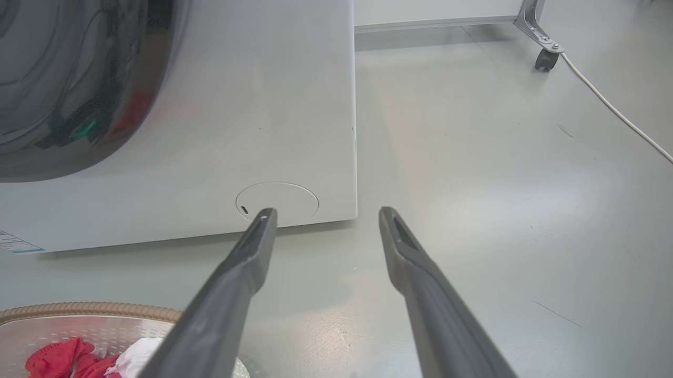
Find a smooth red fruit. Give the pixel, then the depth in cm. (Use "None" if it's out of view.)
None
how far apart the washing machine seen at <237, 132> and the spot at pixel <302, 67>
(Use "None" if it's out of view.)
approx. 9.3 centimetres
